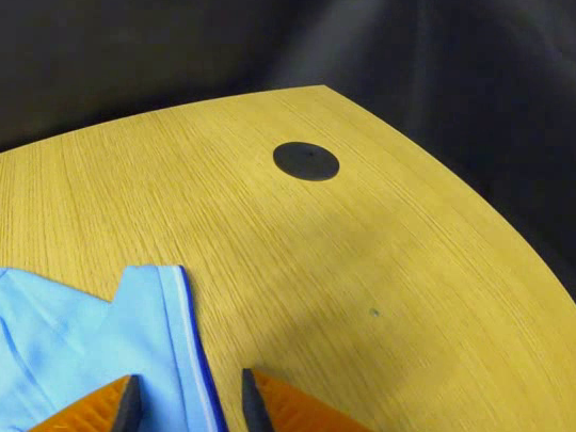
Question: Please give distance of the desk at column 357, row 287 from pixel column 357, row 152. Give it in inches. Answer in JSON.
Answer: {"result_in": 5.7}

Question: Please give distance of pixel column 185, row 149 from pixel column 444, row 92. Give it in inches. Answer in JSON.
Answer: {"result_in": 20.0}

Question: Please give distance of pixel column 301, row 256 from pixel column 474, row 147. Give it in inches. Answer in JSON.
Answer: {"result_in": 21.2}

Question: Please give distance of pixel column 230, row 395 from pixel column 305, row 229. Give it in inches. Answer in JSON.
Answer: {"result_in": 4.4}

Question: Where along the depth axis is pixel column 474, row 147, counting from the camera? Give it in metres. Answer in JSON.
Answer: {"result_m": 0.560}

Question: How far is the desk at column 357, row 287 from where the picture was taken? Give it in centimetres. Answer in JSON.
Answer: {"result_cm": 17.7}

